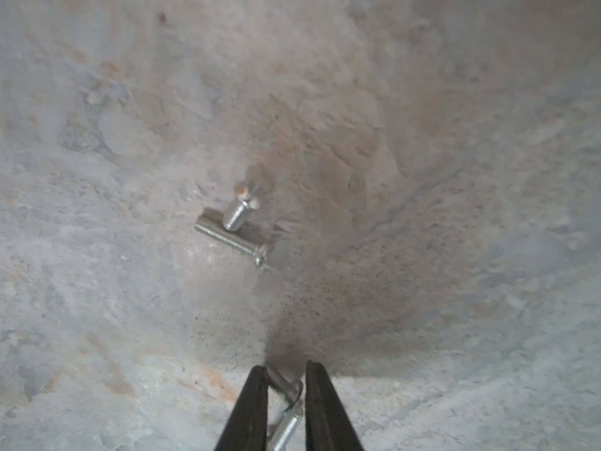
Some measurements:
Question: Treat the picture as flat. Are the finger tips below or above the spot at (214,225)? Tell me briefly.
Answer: The finger tips appear below the spot at (214,225) in the picture.

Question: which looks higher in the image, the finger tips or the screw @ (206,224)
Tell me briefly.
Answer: The screw @ (206,224) is higher in the image.

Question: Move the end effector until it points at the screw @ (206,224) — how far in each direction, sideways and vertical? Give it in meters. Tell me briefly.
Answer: Shift 0.024 m left and 0.050 m up.

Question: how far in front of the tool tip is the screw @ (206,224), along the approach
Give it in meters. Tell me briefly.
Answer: 0.009 m along the approach axis.

